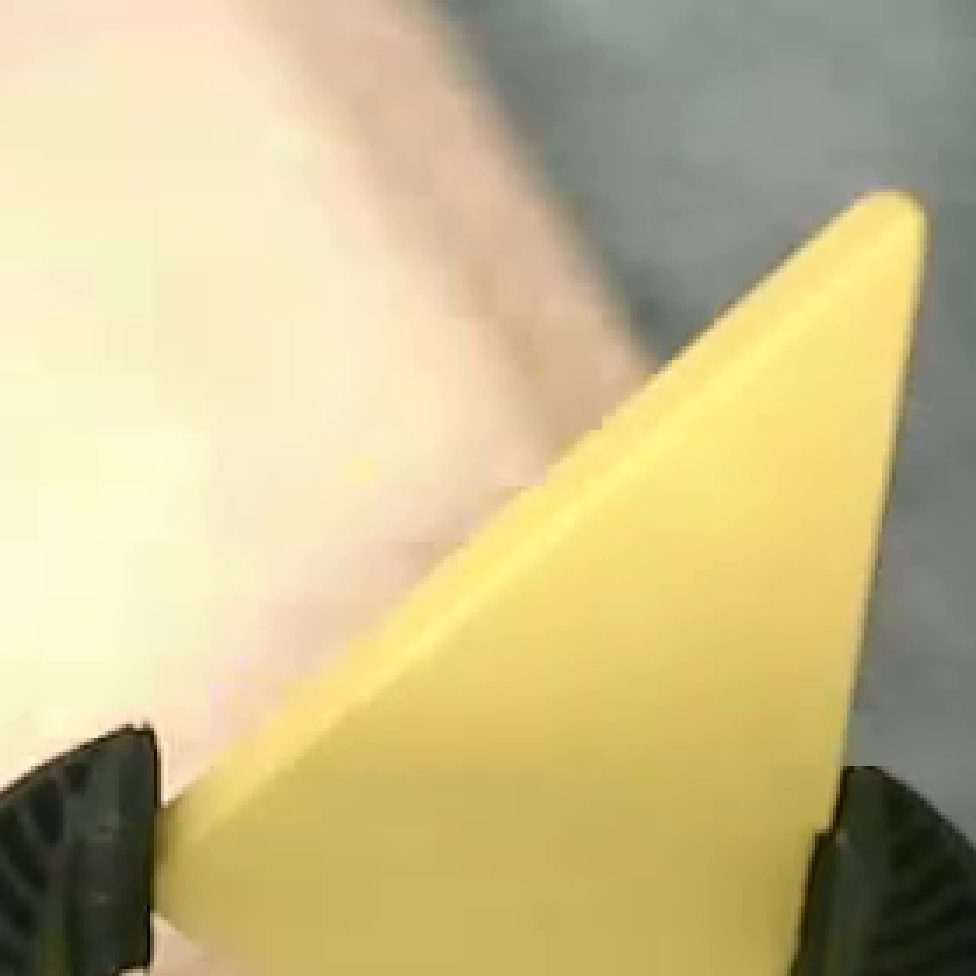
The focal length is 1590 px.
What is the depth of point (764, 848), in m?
0.122
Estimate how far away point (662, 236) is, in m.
0.161
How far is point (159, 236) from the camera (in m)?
0.157
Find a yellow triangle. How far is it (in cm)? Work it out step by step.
Pixel: (512, 841)
Edge pixels: (306, 686), (834, 772)
Span in the image = √((834 − 306)² + (772 − 686)²) = 535 px
Real span ≈ 4.0 cm
Depth = focal length × real span / span in the image = 1590 × 4.0 / 535 = 11.9 cm
